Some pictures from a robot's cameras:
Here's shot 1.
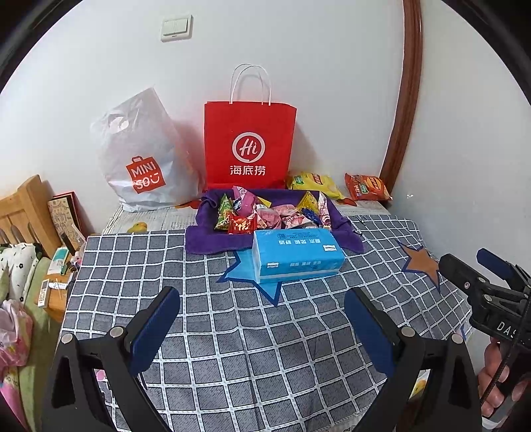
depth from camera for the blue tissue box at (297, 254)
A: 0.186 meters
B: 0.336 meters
B
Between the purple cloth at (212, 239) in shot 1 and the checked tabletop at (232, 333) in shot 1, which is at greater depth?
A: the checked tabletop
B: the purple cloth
B
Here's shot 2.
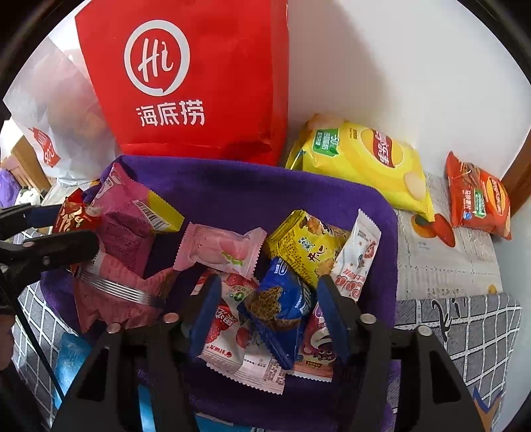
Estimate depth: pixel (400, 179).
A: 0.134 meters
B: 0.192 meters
B
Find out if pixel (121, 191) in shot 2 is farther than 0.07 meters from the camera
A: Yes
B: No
A
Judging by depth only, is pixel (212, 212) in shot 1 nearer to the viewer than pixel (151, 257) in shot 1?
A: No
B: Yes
A
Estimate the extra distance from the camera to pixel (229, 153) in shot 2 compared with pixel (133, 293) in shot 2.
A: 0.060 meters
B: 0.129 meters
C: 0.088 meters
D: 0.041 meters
C
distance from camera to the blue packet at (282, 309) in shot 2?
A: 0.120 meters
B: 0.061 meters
A
